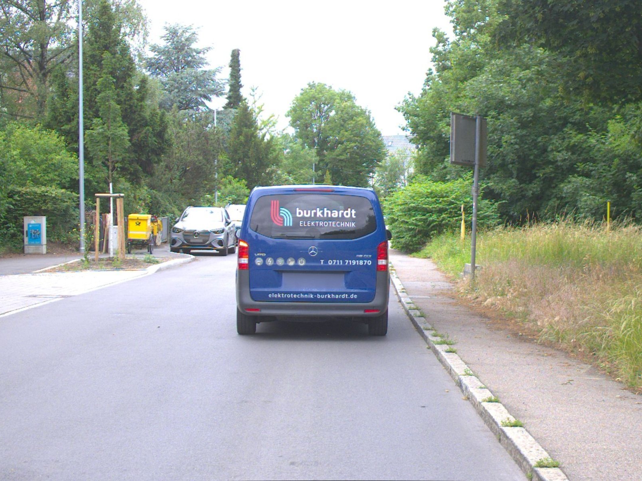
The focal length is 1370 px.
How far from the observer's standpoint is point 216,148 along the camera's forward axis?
208ft

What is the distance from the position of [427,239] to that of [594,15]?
1101 inches

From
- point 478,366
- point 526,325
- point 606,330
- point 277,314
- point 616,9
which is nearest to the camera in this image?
point 478,366

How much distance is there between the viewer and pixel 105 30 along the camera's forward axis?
152ft

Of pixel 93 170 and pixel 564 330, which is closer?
pixel 564 330

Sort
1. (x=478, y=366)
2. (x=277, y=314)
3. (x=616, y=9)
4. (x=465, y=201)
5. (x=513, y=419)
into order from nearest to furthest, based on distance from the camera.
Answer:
(x=513, y=419) < (x=478, y=366) < (x=277, y=314) < (x=616, y=9) < (x=465, y=201)

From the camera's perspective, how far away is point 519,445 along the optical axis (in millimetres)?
8609

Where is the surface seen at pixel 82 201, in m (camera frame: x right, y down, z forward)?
(-7.50, -1.23, 43.32)

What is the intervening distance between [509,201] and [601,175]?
3.61 meters

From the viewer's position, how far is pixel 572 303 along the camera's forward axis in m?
16.3

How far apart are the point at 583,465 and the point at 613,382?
461 centimetres

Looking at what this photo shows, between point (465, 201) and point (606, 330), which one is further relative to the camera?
point (465, 201)

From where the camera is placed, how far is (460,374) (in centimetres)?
1281

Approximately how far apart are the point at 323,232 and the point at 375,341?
1608 mm

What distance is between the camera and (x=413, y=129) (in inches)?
2412

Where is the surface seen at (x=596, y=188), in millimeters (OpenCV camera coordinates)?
(9235, -1732, 46039)

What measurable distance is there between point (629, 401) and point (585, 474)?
3.59 meters

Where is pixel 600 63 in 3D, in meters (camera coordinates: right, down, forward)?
(4.39, -2.78, 21.59)

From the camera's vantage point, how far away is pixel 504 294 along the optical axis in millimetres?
22191

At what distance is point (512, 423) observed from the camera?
9.33 metres

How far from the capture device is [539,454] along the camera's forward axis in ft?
27.0

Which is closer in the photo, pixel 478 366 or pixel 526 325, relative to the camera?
pixel 478 366

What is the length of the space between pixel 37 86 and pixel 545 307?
3931 cm
